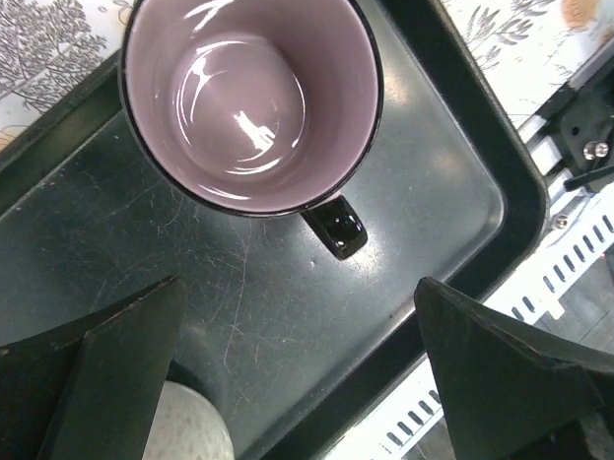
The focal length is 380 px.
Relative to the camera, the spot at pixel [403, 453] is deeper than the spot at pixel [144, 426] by 17.1 centimetres.
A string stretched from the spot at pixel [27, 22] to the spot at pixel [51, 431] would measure 19.3 centimetres.
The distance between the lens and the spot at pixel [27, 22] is 18.0 centimetres.
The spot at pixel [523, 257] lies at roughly 24.9 centimetres from the camera.
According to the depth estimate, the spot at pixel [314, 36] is 14.8 centimetres from the camera.
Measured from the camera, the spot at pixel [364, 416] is 24.0 centimetres away.
